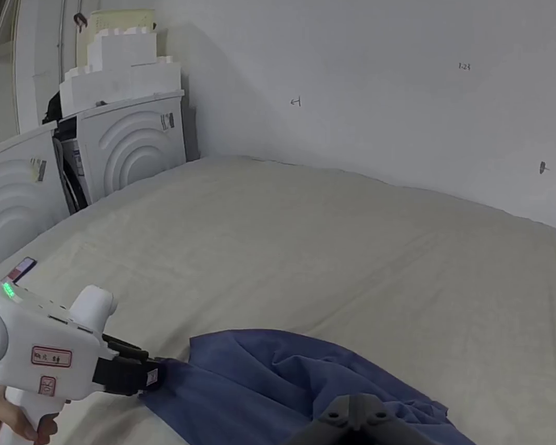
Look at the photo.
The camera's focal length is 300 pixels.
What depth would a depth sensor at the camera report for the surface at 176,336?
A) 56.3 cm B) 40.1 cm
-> B) 40.1 cm
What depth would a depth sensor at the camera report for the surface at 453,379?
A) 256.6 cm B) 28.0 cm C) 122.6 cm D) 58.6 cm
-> B) 28.0 cm
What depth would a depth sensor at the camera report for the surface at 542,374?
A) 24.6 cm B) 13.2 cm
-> A) 24.6 cm
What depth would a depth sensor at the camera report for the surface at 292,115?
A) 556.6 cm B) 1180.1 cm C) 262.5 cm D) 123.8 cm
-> D) 123.8 cm
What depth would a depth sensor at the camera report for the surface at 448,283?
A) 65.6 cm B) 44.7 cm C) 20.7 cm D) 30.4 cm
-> B) 44.7 cm
